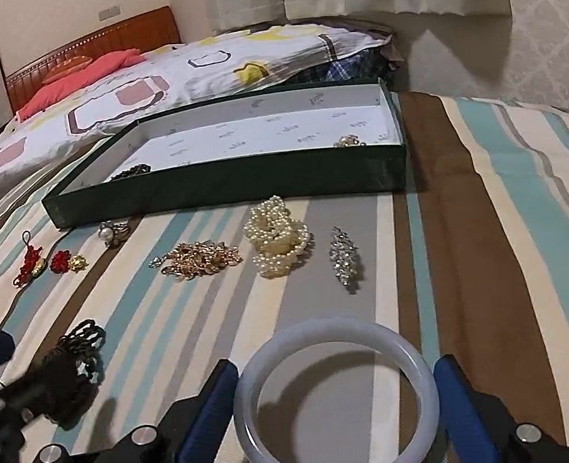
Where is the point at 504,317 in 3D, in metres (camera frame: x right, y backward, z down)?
(0.099, -0.134, 0.037)

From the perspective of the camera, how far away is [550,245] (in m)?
0.162

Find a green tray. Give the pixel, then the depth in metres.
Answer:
[242,185], 0.251 metres

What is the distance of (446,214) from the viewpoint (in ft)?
0.664

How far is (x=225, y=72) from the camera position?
31.93 inches

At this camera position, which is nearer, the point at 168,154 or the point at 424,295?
the point at 424,295

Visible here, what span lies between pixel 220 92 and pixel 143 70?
0.495 metres

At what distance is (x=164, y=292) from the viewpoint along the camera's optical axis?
0.643ft

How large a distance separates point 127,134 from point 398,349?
1.458ft

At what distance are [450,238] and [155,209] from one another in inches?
8.72

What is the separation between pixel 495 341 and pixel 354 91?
13.49 inches

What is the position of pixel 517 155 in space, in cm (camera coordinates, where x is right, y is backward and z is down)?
(19.7, -25.1, -7.3)

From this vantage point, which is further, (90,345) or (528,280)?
(90,345)

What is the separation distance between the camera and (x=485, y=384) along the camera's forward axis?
0.364 feet

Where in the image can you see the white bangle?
(337, 408)

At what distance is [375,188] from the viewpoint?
23.5 cm

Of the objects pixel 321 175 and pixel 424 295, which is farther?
pixel 321 175

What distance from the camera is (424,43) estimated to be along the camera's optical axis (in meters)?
0.857

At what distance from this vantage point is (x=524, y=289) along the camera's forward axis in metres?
0.142
